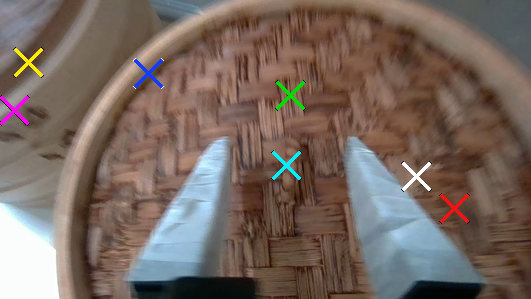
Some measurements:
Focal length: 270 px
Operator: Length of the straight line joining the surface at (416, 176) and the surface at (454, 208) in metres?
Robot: 0.021
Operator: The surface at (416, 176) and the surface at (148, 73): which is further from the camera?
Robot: surface at (148, 73)
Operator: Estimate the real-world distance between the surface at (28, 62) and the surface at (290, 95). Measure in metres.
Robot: 0.176
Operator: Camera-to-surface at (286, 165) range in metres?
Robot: 0.136
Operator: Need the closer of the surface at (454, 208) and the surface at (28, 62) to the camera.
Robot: surface at (454, 208)
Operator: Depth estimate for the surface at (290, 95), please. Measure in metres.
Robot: 0.154
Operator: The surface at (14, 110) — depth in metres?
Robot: 0.182
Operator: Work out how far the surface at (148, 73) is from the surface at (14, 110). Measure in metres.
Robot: 0.095
